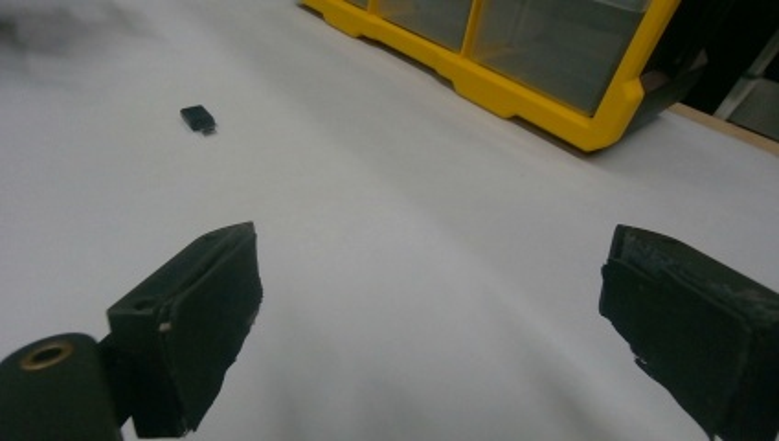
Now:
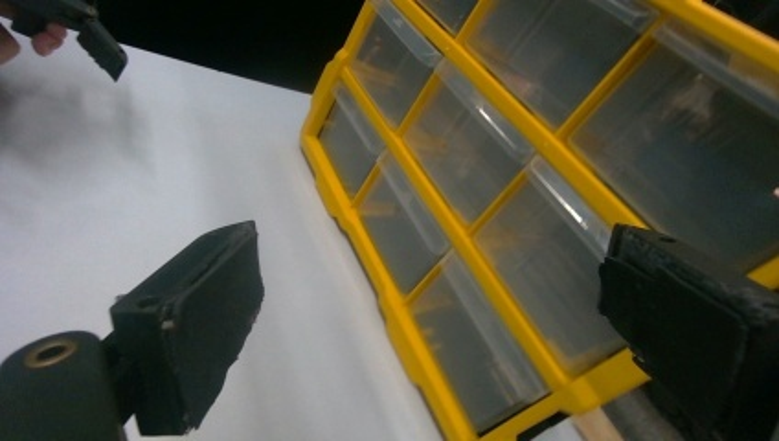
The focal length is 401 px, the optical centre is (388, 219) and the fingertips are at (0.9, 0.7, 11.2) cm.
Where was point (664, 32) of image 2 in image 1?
out of view
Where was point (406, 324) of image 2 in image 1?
[473, 68]
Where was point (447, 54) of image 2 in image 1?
out of view
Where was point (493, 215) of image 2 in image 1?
out of view
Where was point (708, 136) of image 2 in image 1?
out of view
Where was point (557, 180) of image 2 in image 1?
out of view
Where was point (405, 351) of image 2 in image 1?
[484, 94]
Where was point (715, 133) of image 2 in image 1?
out of view
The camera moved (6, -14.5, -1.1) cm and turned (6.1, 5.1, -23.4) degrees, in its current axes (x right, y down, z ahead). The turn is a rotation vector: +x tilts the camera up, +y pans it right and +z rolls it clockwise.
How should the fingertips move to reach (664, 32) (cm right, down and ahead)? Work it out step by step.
Same point in image 1: out of view, so can't triangulate
Depth ≈ 20.7 cm
Right of the camera ≈ 14.4 cm
Down from the camera ≈ -9.8 cm
Offset = (right, down, depth) − fingertips = (14.4, -9.8, 20.7) − (0.9, 0.7, 11.2) = (13.5, -10.5, 9.5) cm
Between the fingers? no
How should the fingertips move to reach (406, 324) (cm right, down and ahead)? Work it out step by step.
Same point in image 1: (473, 68)
Lens distortion: small
Without the rotation = (473, 68) rotated by (-6.1, -5.1, 23.4) degrees = (477, 153)
Shift in y = 153 − 324 = -171 px
Pixels from centre = 153 − 219 = -66 px
Depth = (focal length × move down − pixels from centre × move ahead) / shift = (401 × (-14.5) − (-66) × (-1.1)) / (-171) = (-5814.5 − 72.6) / (-171) = -5887.1 / (-171) = 34.4 cm
Right of the camera = (x − centre x) × depth / focal length = (406 − 388) × 34.4 / 401 = 1.5 cm
Down from the camera = (y − centre y) × depth / focal length = (324 − 219) × 34.4 / 401 = 9.0 cm
Offset = (right, down, depth) − fingertips = (1.5, 9.0, 34.4) − (0.9, 0.7, 11.2) = (0.6, 8.3, 23.2) cm
Between the fingers? no
